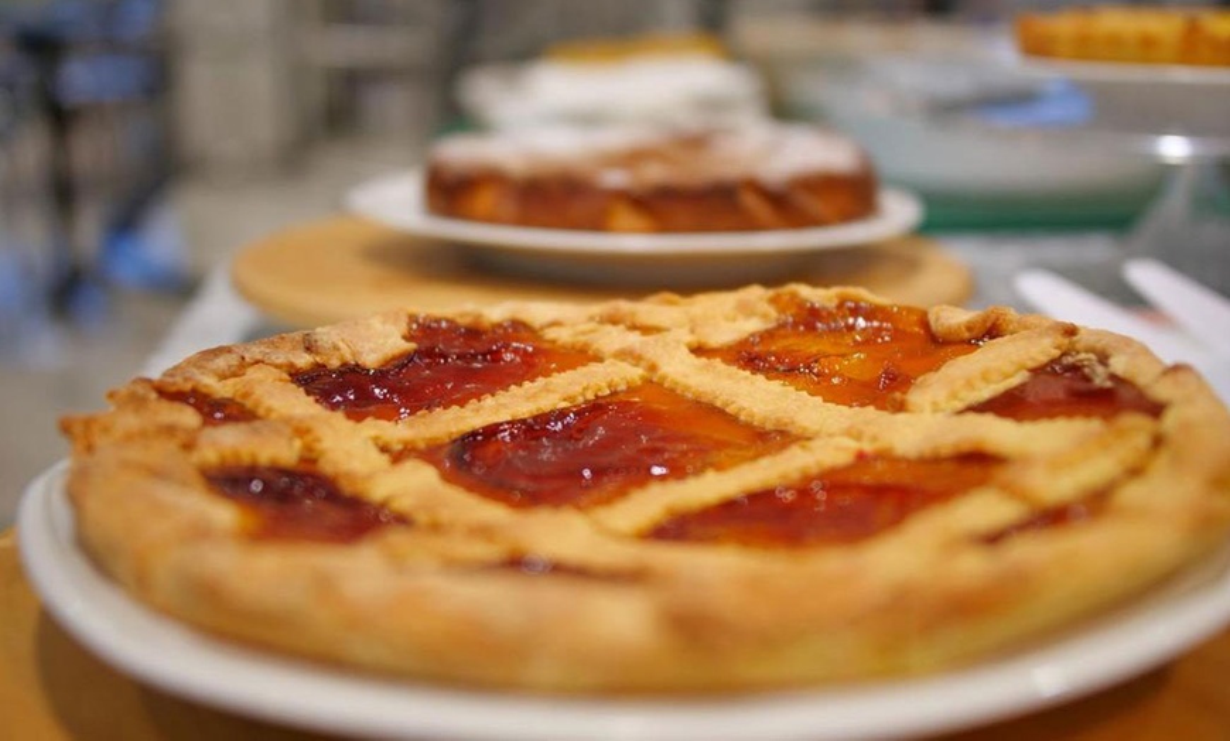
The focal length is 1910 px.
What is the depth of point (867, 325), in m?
0.724
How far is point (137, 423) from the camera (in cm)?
62.7
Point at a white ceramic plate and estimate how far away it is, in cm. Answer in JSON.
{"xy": [631, 246], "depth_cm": 93.0}
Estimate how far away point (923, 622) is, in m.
0.545
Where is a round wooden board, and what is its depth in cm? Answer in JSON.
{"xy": [458, 279], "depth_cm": 97.8}
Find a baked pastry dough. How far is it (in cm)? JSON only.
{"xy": [655, 177], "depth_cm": 100.2}
